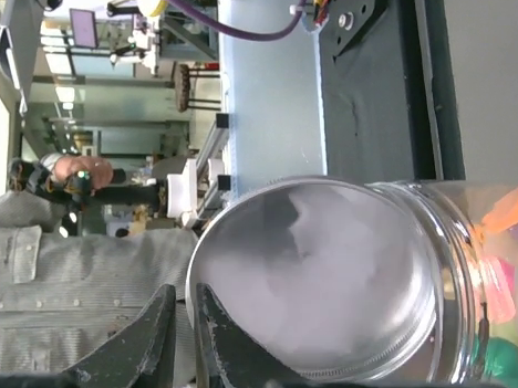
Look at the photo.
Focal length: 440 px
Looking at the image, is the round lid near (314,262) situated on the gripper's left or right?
Right.
